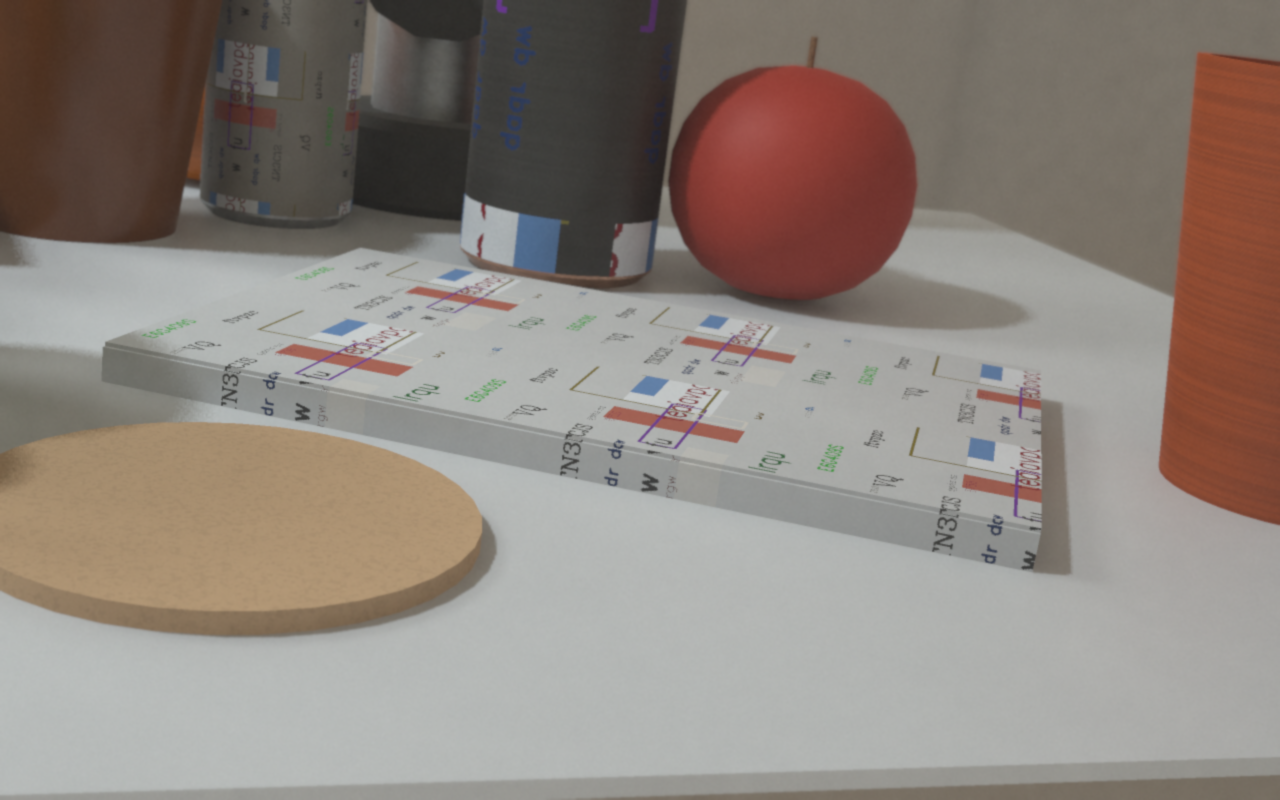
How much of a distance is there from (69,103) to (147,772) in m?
0.315

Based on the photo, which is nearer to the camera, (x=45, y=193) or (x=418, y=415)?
(x=418, y=415)

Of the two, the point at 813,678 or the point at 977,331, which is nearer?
the point at 813,678

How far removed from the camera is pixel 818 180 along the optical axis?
0.494 metres

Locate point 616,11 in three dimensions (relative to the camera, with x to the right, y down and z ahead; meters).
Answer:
(-0.007, -0.120, 0.486)

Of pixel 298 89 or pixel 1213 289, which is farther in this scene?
pixel 298 89

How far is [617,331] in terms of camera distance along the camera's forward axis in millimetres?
426

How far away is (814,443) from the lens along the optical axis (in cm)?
34.9

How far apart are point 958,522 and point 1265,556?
7.8cm

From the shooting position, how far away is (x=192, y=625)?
24.1 centimetres

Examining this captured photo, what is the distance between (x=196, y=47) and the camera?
0.487 meters

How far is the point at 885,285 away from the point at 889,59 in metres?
3.694

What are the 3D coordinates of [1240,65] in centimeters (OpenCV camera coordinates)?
(13.3, -7.4, 34.9)

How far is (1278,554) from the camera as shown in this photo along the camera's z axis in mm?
345

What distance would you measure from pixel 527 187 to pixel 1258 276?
0.233m

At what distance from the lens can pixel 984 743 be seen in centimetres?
24.1

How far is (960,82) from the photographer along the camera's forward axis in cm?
435.4

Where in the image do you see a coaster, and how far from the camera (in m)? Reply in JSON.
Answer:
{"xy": [227, 528], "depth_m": 0.273}
